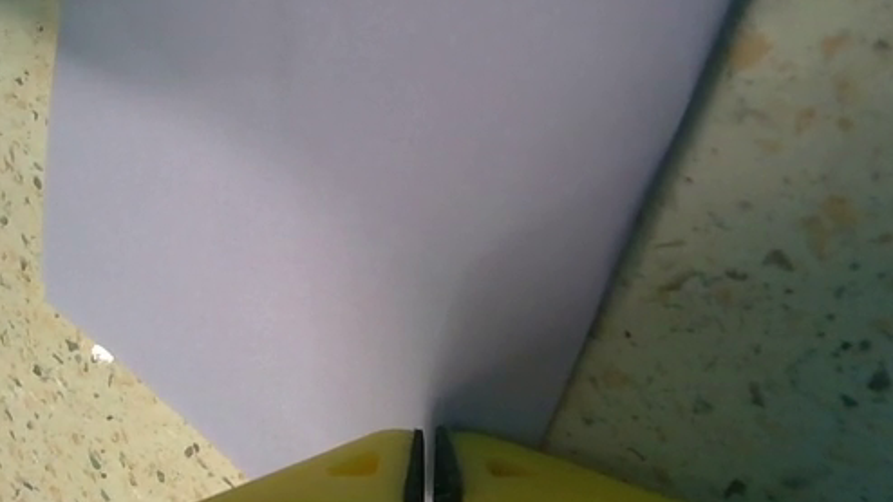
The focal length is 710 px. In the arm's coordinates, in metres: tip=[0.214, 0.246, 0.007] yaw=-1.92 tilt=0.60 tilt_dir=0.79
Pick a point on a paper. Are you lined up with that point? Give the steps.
Paper: pixel (393, 13)
Where the gripper would land if it went straight down: (439, 458)
Gap right in the image ≈ -0.005 m
Gap up in the image ≈ 0.058 m
Image right, in the arm's axes = (cos(yaw), sin(yaw)) = (cos(-1.92), sin(-1.92)) = (-0.342, -0.940)
Image up, in the arm's axes = (-sin(yaw), cos(yaw)) = (0.940, -0.342)
Move = gap right × image right + gap up × image up = -0.005 × (-0.342, -0.940) + 0.058 × (0.940, -0.342) = (0.056, -0.015) m
Target = tip + move = (0.214, 0.246) + (0.056, -0.015) = (0.270, 0.231) m
Length of the move = √(0.056² + (-0.015)²) = 0.058 m
Lined up (within 0.02 m)? 0.058 ≥ 0.02, so no
